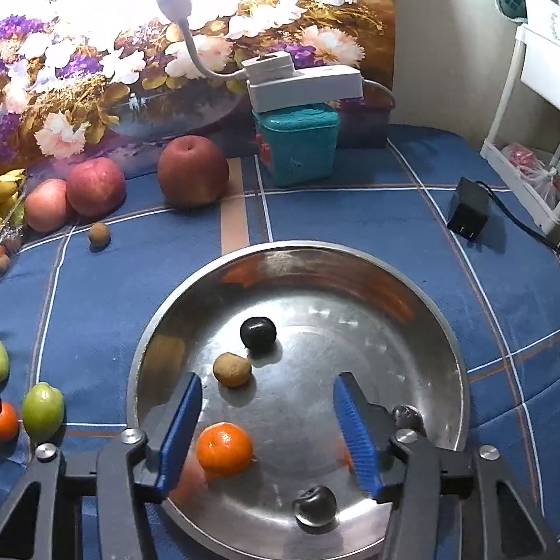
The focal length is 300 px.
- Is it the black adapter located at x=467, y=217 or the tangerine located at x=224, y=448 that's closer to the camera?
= tangerine
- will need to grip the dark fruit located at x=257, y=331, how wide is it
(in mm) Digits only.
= 26
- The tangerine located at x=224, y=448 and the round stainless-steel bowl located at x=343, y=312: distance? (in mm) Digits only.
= 136
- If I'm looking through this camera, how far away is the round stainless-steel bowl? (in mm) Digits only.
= 231
